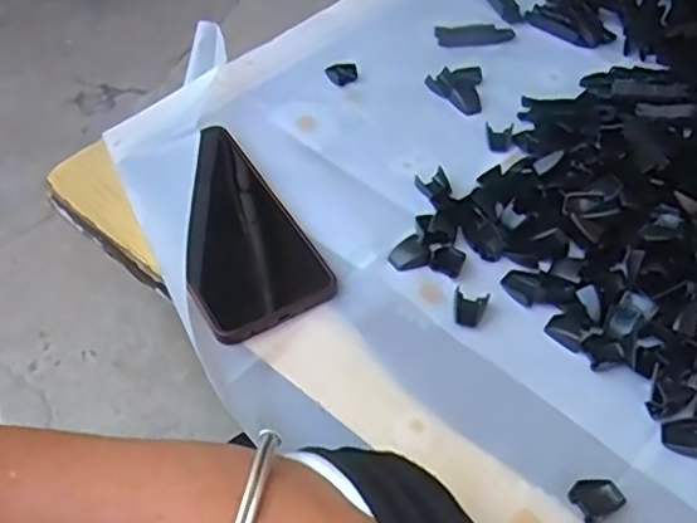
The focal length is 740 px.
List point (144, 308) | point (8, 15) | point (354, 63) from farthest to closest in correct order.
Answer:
1. point (8, 15)
2. point (144, 308)
3. point (354, 63)

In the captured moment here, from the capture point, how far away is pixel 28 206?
3.563 ft

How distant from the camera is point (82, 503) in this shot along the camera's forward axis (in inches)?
10.23

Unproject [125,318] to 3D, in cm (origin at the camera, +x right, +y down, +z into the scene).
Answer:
(-29.2, 7.5, 97.0)

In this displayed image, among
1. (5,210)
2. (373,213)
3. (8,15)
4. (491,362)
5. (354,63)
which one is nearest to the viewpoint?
(491,362)

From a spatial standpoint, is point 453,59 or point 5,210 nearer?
point 453,59

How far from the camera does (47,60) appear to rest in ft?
4.202

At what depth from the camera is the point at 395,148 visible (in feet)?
1.702

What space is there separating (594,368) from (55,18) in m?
1.248

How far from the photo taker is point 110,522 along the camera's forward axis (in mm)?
254

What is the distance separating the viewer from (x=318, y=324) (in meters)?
0.423

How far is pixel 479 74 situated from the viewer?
22.43 inches

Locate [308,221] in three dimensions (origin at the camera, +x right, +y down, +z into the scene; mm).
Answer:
(-25, -25, 464)

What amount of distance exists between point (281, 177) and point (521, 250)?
16.3cm

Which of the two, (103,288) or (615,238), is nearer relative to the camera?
(615,238)

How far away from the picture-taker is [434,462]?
1.206 ft

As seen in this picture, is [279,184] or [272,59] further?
[272,59]

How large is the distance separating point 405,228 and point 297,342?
4.08 inches

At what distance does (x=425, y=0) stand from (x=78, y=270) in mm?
619

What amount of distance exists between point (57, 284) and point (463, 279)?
2.382 feet

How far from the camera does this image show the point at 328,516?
26.2 centimetres

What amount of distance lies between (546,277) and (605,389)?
0.251ft

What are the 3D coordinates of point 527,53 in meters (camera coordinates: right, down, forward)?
(0.143, -0.166, 0.592)
